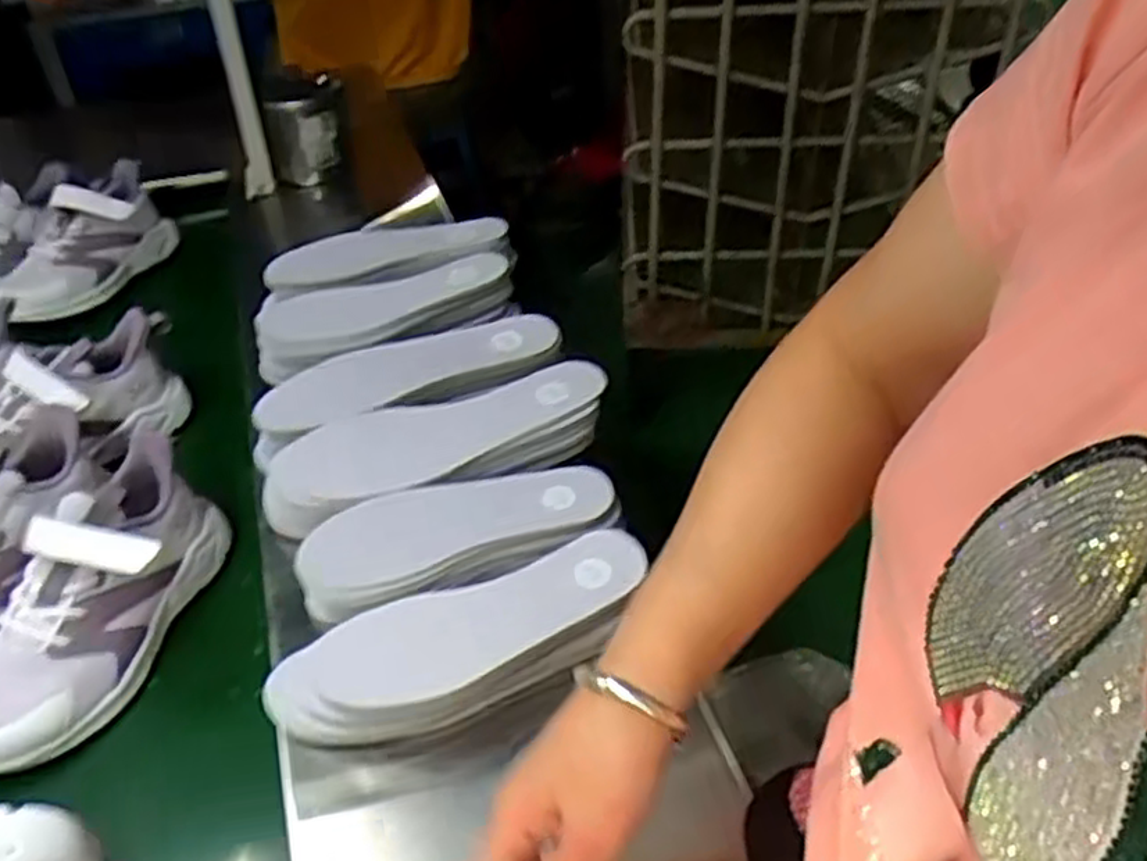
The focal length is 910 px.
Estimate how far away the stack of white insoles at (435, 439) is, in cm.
65.8
